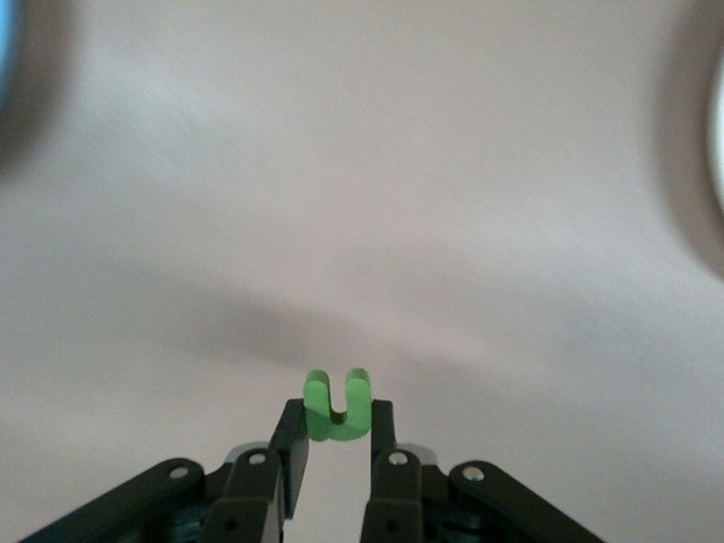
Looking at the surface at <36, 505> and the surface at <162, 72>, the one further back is the surface at <36, 505>.
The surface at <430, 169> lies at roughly 21.1 centimetres from the camera.
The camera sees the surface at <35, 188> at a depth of 21.3 centimetres.
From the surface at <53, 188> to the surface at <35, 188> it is 0.9 centimetres.
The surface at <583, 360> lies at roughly 22.5 centimetres from the camera.
